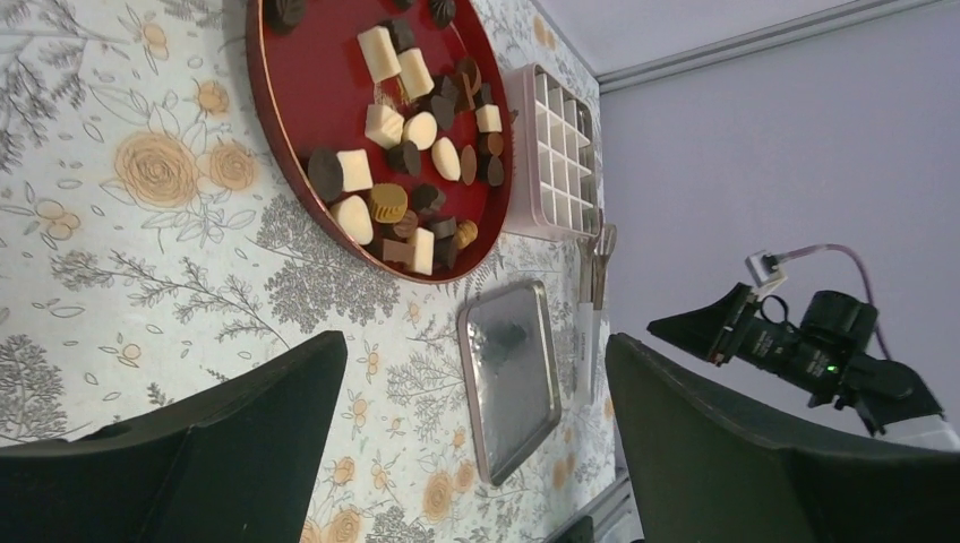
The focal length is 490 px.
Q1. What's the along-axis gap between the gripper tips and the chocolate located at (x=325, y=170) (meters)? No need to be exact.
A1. around 0.17m

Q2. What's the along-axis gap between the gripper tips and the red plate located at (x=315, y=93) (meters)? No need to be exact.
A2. around 0.23m

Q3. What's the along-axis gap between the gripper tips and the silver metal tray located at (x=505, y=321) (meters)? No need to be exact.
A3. around 0.22m

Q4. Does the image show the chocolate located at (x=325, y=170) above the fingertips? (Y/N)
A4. Y

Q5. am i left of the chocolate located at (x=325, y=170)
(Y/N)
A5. N

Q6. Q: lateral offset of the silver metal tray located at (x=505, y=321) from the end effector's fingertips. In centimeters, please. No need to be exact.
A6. right: 3cm

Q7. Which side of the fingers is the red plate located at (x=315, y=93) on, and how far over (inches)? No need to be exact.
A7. left: 4in

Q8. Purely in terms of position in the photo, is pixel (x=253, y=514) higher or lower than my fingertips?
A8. lower

